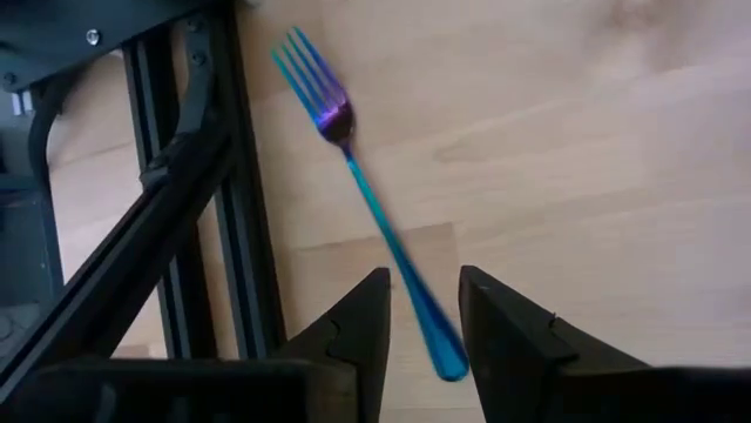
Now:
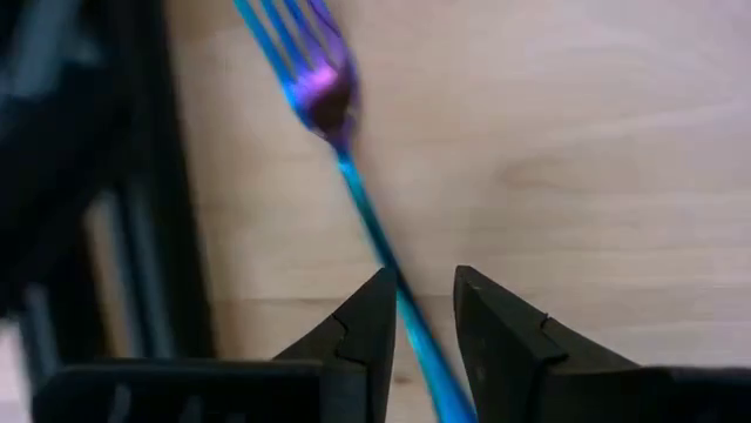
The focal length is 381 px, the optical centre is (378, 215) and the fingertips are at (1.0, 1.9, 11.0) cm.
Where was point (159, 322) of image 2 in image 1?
[248, 278]
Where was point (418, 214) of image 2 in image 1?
[393, 185]
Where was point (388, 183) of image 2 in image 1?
[375, 169]
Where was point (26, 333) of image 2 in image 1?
[166, 286]
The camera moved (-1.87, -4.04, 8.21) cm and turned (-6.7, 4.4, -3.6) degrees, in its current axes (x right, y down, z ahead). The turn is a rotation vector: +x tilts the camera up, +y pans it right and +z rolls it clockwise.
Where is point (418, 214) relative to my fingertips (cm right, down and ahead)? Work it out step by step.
In image 1: (393, 185)
Lens distortion: small
Without the rotation = (393, 185) rotated by (6.7, -4.4, 3.6) degrees = (367, 140)
Parallax in y = 140 - 214 = -74 px
Pixels from centre = 140 - 215 = -75 px
Depth = (focal length * move down - pixels from centre * move ahead) / parallax = (381 * (-4.04) - (-75) * 8.21) / (-74) = (-1539.24 - (-615.75)) / (-74) = -923.49 / (-74) = 12.5 cm
Right of the camera = (x - centre x) * depth / focal length = (418 - 378) * 12.5 / 381 = 1.3 cm
Down from the camera = (y - centre y) * depth / focal length = (214 - 215) * 12.5 / 381 = 0.0 cm
Offset = (right, down, depth) - fingertips = (1.3, 0.0, 12.5) - (1.0, 1.9, 11.0) = (0.3, -1.9, 1.5) cm
Between the fingers? no
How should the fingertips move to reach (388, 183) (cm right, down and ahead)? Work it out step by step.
In image 1: (375, 169)
Lens distortion: small
Without the rotation = (375, 169) rotated by (6.7, -4.4, 3.6) degrees = (350, 122)
Parallax in y = 122 - 183 = -61 px
Pixels from centre = 122 - 215 = -93 px
Depth = (focal length * move down - pixels from centre * move ahead) / parallax = (381 * (-4.04) - (-93) * 8.21) / (-61) = (-1539.24 - (-763.53)) / (-61) = -775.71 / (-61) = 12.7 cm
Right of the camera = (x - centre x) * depth / focal length = (388 - 378) * 12.7 / 381 = 0.3 cm
Down from the camera = (y - centre y) * depth / focal length = (183 - 215) * 12.7 / 381 = -1.1 cm
Offset = (right, down, depth) - fingertips = (0.3, -1.1, 12.7) - (1.0, 1.9, 11.0) = (-0.7, -3.0, 1.7) cm
Between the fingers? no
